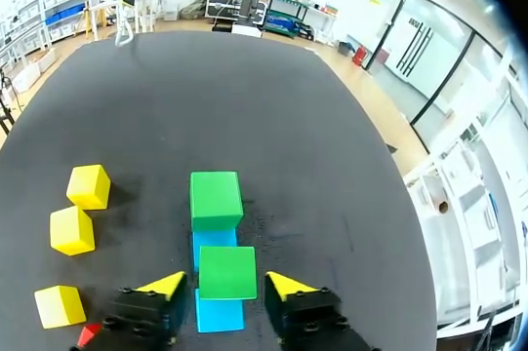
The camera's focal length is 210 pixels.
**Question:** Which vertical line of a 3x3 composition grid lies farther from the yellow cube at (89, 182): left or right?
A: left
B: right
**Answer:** B

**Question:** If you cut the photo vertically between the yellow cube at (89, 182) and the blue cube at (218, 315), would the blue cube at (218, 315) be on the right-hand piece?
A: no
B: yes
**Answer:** B

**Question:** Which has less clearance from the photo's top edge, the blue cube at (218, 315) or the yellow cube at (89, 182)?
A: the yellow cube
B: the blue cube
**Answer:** A

